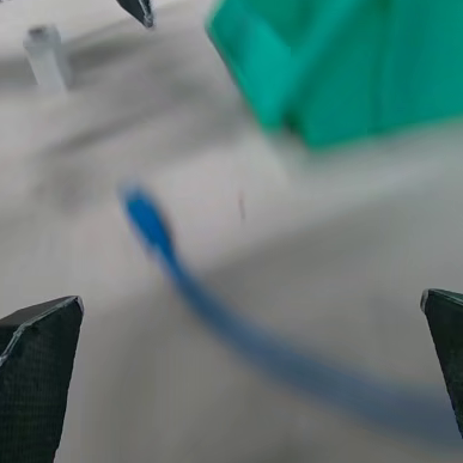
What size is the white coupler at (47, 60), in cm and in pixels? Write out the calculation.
True size ≈ 3.9 cm
Edge pixels: (37, 25), (57, 92)
Size in the image = √((57 - 37)² + (92 - 25)²) = 70 px
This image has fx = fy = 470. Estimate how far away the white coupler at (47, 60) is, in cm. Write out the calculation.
Depth = focal length × true size / size in the image = 470 × 3.9 / 70 = 26.2 cm
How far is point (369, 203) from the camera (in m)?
0.179
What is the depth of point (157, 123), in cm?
24.3
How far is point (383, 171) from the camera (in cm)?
19.2
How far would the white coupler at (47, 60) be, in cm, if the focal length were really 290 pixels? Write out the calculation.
Depth = focal length × true size / size in the image = 290 × 3.9 / 70 = 16.2 cm
